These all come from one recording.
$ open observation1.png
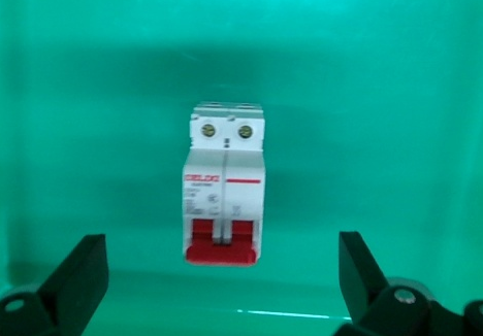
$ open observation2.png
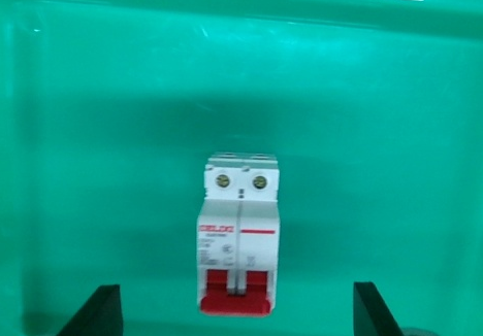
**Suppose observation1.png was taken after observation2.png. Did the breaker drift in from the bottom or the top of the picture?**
the bottom

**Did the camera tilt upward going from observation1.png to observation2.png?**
yes

